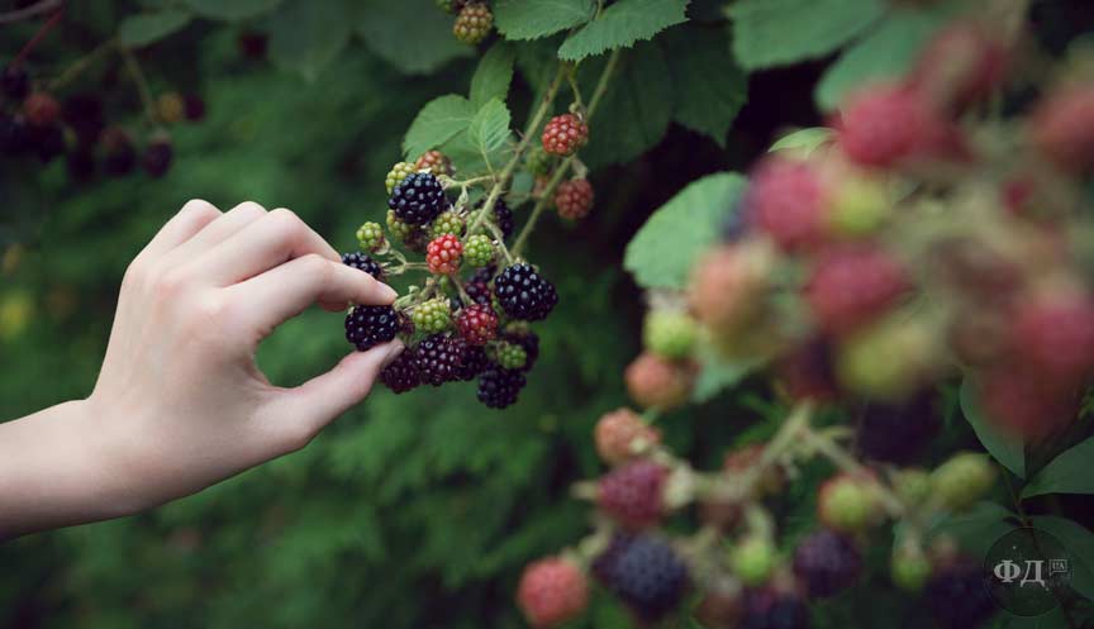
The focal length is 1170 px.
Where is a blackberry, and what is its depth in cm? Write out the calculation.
Position in the image: (898, 429)
Endpoints: (859, 447), (938, 413)
Apparent size = √((938 − 859)² + (447 − 413)²) = 86 px
Real size ≈ 2.0 cm
Depth = focal length × real size / apparent size = 1170 × 2.0 / 86 = 27.2 cm
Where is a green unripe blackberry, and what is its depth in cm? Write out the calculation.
Position in the image: (962, 480)
Endpoints: (936, 498), (990, 462)
Apparent size = √((990 − 936)² + (498 − 462)²) = 65 px
Real size ≈ 1.5 cm
Depth = focal length × real size / apparent size = 1170 × 1.5 / 65 = 27.0 cm
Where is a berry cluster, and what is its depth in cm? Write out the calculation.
Position in the image: (453, 287)
Endpoints: (403, 163), (494, 406)
Apparent size = √((494 − 403)² + (406 − 163)²) = 259 px
Real size ≈ 8.0 cm
Depth = focal length × real size / apparent size = 1170 × 8.0 / 259 = 36.1 cm
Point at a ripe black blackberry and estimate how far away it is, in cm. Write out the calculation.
Position in the image: (647, 577)
Endpoints: (622, 547), (674, 608)
Apparent size = √((674 − 622)² + (608 − 547)²) = 80 px
Real size ≈ 1.8 cm
Depth = focal length × real size / apparent size = 1170 × 1.8 / 80 = 26.3 cm
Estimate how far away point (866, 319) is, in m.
0.211
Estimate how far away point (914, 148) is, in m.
0.217
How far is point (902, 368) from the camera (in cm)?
21.1
